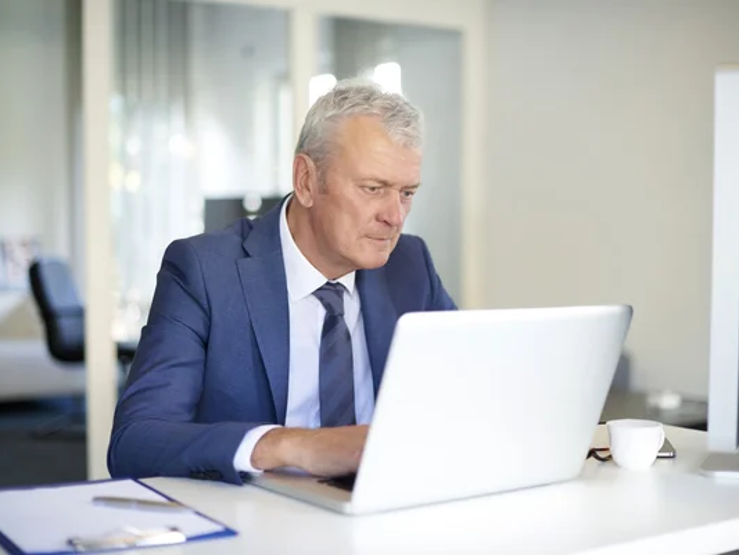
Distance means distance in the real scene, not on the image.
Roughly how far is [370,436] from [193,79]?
11.8 ft

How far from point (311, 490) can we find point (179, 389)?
547mm

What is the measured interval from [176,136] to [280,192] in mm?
533

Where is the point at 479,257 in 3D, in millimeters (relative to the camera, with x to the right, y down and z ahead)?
(541, -99, 5448)

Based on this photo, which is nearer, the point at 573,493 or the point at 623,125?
the point at 573,493

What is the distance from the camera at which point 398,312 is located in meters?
2.34

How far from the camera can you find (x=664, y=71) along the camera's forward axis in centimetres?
451

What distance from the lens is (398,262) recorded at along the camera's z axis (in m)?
2.41

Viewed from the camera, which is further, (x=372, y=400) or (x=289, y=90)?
(x=289, y=90)

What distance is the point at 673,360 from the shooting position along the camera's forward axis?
4461mm

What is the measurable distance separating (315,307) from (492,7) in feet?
11.6

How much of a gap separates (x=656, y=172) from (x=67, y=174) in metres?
3.43

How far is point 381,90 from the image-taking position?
85.2 inches

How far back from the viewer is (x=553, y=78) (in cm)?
507

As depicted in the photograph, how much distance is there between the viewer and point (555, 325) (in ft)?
4.82

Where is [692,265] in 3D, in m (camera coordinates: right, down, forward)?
(1.28, -0.05, 4.36)

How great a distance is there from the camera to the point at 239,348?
2091 millimetres

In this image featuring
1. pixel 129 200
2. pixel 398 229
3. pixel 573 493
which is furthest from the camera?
pixel 129 200

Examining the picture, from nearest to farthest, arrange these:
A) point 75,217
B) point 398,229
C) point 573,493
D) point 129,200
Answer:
1. point 573,493
2. point 398,229
3. point 129,200
4. point 75,217

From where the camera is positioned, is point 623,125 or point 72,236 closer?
point 623,125

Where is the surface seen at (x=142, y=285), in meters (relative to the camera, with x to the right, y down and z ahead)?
(-0.95, 0.03, 4.59)

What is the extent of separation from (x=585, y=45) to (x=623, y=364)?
1424 millimetres

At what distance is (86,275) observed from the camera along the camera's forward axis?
4461 millimetres
